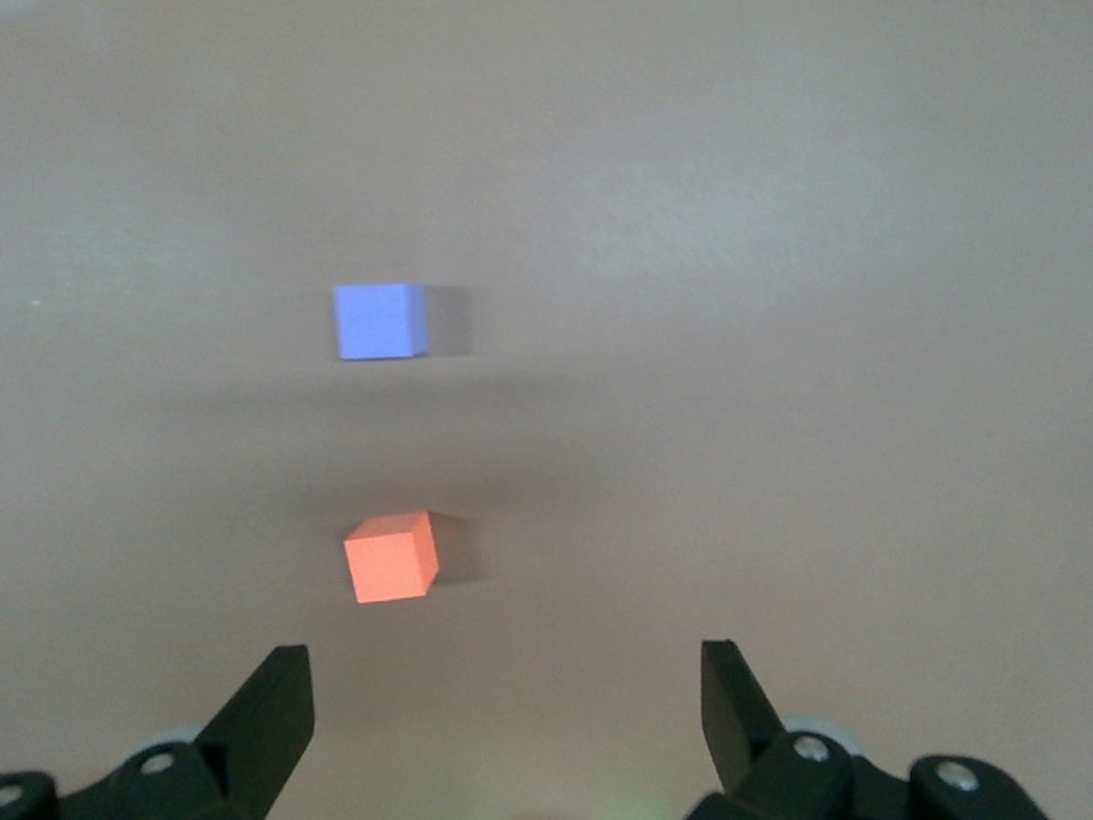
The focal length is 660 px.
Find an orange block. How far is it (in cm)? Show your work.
Pixel: (388, 550)
Endpoints: (349, 564), (435, 551)
Size in pixels = √((435 − 349)² + (564 − 551)²) = 87 px
Actual size ≈ 7.8 cm
Depth = focal length × actual size ÷ size in pixels = 660 × 7.8 ÷ 87 = 59.2 cm
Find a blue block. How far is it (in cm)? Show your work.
Pixel: (381, 320)
Endpoints: (379, 284), (382, 357)
Size in pixels = √((382 − 379)² + (357 − 284)²) = 73 px
Actual size ≈ 6.0 cm
Depth = focal length × actual size ÷ size in pixels = 660 × 6.0 ÷ 73 = 54.2 cm
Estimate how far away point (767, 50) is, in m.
0.55
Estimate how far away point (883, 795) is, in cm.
10.0
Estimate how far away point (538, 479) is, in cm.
62.6
